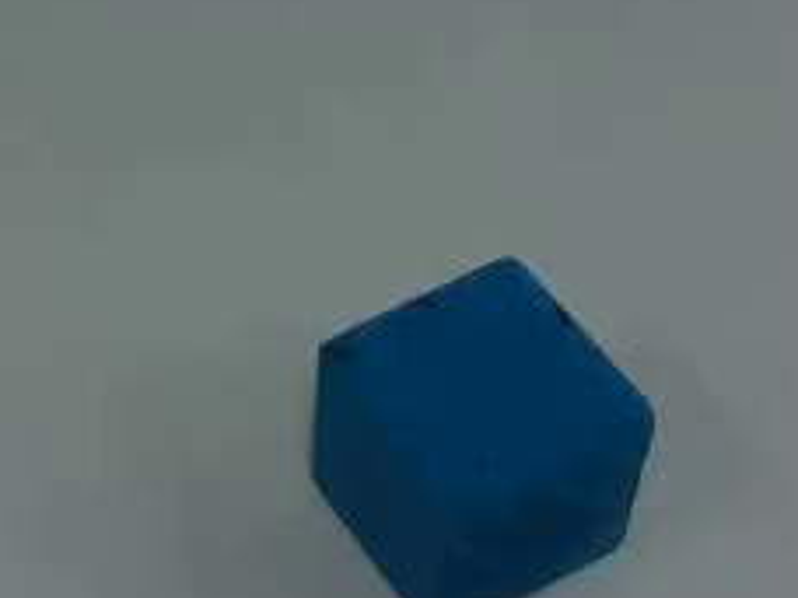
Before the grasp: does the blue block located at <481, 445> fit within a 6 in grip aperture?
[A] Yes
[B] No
[A] Yes
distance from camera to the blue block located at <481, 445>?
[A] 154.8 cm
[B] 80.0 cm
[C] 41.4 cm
[C] 41.4 cm
